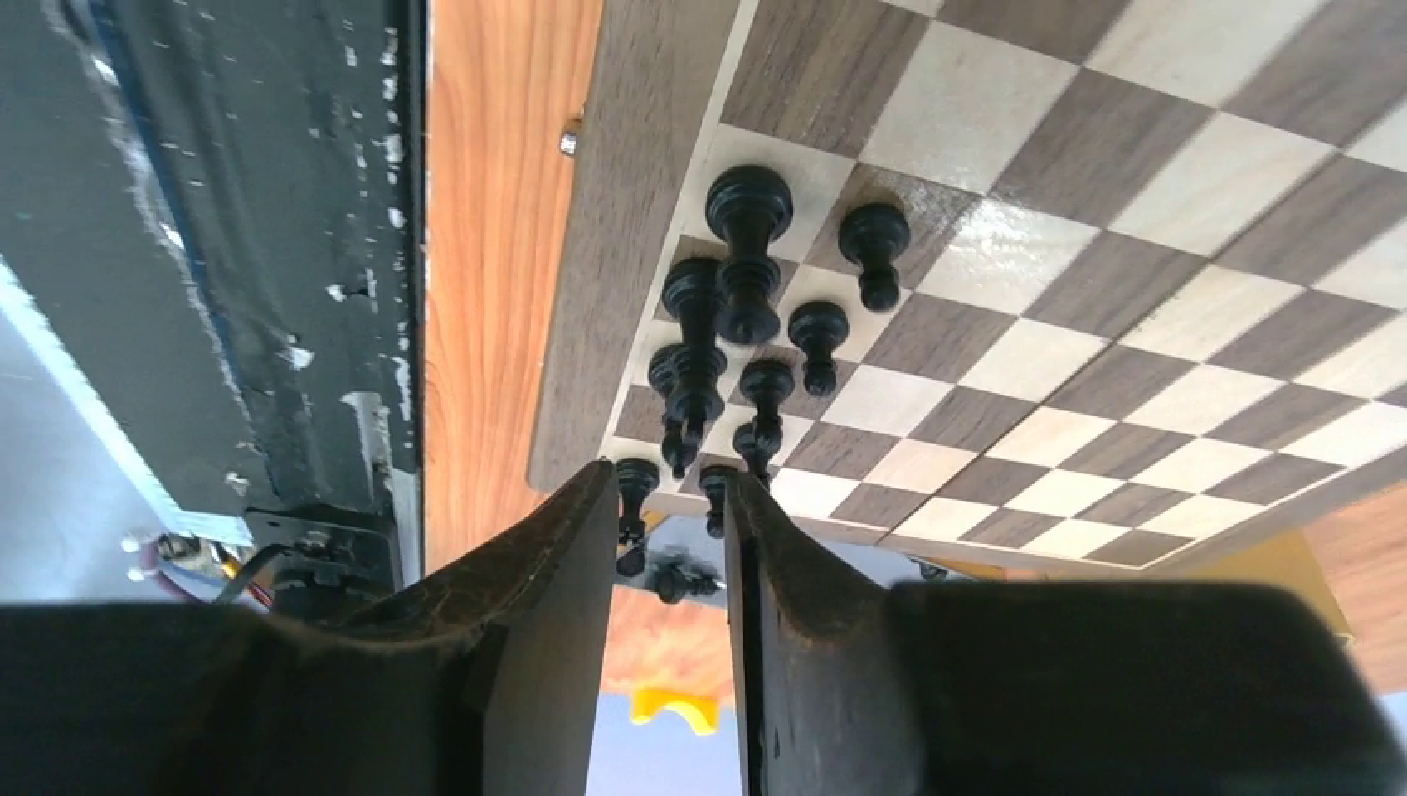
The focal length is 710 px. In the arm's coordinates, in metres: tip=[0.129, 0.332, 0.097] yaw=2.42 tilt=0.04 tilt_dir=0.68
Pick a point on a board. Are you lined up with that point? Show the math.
Board: at (1120, 393)
Going straight down, the gripper lands at: (674, 320)
Offset right in the image ~ 0.128 m
Offset up in the image ~ -0.037 m
Image right, in the arm's axes = (cos(yaw), sin(yaw)) = (cos(2.42), sin(2.42)) = (-0.751, 0.661)
Image up, in the arm's axes = (-sin(yaw), cos(yaw)) = (-0.661, -0.751)
Move = offset right * image right + offset up * image up = 0.128 * (-0.751, 0.661) + (-0.037) * (-0.661, -0.751) = (-0.072, 0.112) m
Goal = tip + move = (0.129, 0.332) + (-0.072, 0.112) = (0.057, 0.444) m
Distance to move = sqrt((-0.072)**2 + 0.112**2) = 0.133 m
Lined up (within 0.02 m)? 0.133 >= 0.02, so no
